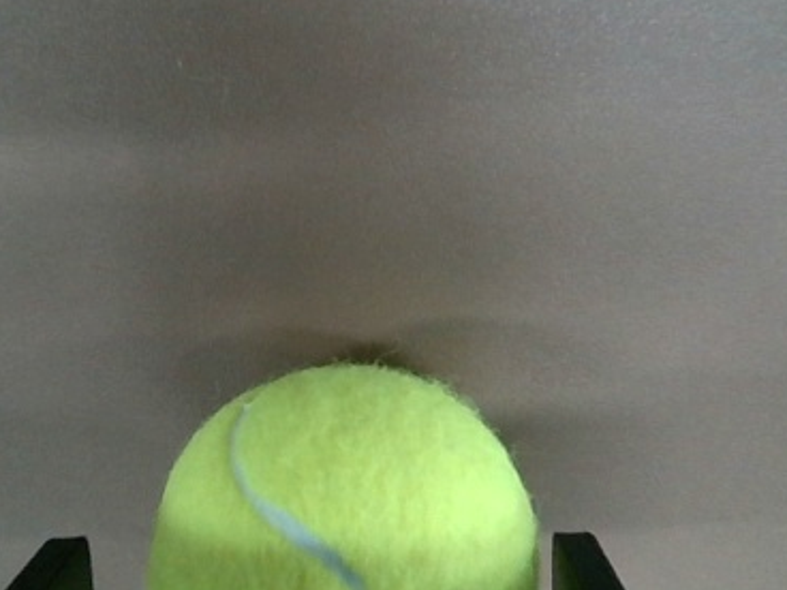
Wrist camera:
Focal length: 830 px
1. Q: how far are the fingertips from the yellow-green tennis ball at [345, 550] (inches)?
About 1.9 inches from the yellow-green tennis ball at [345, 550].
